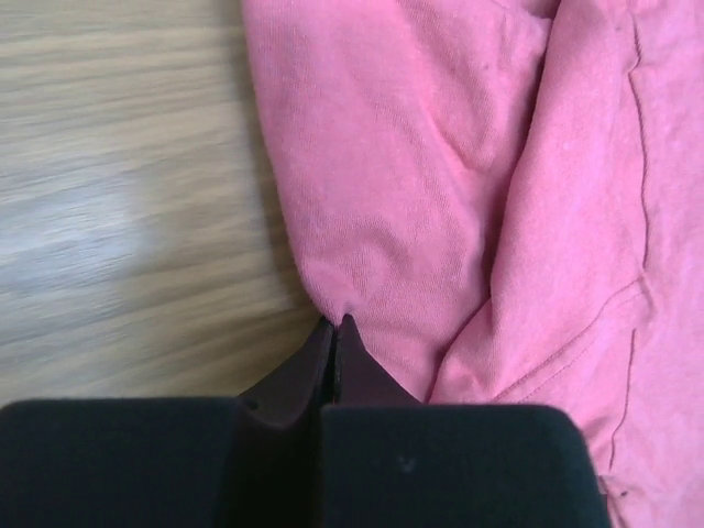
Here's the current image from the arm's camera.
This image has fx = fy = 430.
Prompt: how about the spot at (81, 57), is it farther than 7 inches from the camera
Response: no

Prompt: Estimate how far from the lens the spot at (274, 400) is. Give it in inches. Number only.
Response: 3.0

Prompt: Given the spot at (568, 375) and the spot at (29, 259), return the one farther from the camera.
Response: spot at (568, 375)

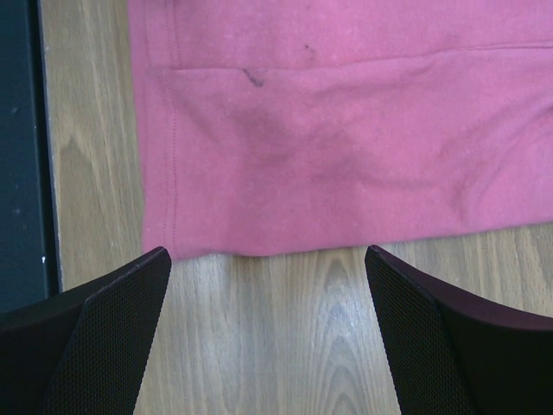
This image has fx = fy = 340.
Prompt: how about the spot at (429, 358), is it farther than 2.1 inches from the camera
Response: yes

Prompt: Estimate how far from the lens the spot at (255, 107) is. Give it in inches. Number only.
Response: 8.3

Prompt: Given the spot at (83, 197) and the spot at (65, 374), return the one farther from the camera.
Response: spot at (83, 197)

